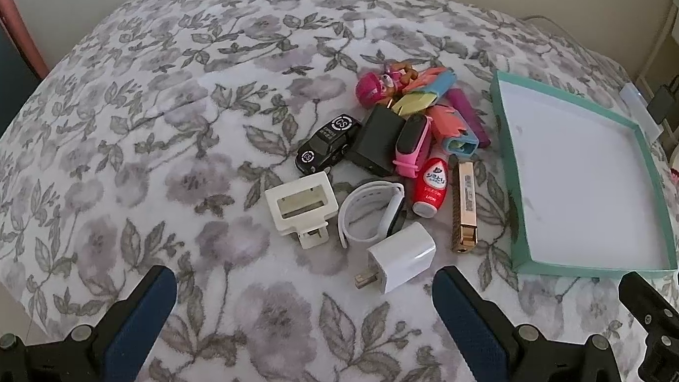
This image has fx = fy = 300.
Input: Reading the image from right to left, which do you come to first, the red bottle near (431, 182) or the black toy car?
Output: The red bottle.
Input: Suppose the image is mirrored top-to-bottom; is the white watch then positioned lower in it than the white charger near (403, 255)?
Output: Yes.
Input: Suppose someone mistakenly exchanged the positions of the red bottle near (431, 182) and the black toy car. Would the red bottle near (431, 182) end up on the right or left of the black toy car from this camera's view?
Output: Left.
